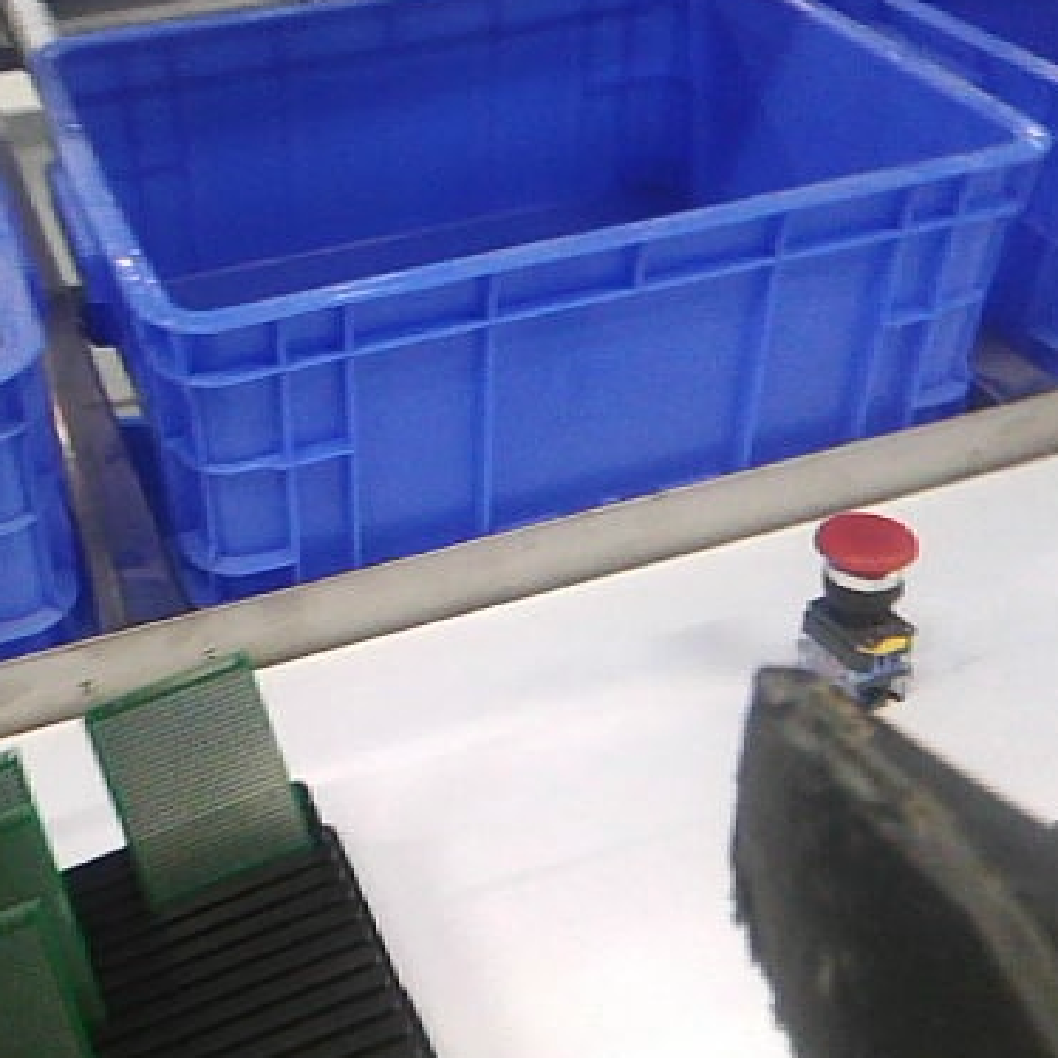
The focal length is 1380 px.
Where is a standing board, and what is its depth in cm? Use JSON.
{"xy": [196, 776], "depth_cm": 47.3}
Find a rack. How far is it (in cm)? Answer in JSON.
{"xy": [275, 1014], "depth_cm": 43.1}
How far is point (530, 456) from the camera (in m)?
0.64
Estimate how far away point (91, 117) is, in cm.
79.1
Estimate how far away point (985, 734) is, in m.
0.56
